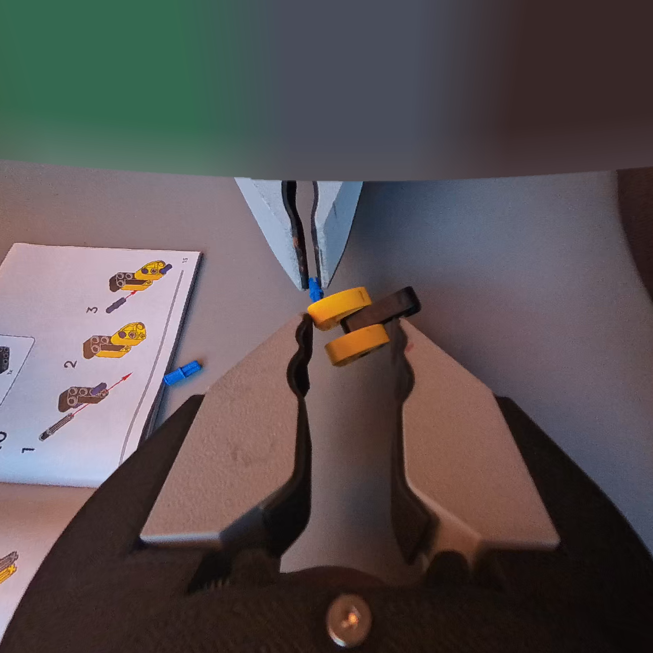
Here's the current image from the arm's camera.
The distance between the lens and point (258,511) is 0.07 metres.
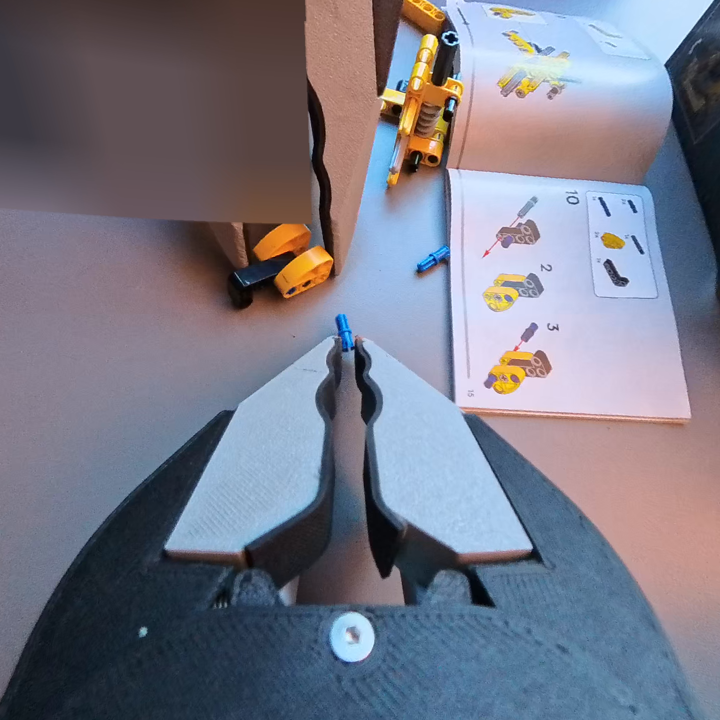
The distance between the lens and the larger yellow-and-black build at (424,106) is 0.18 metres.
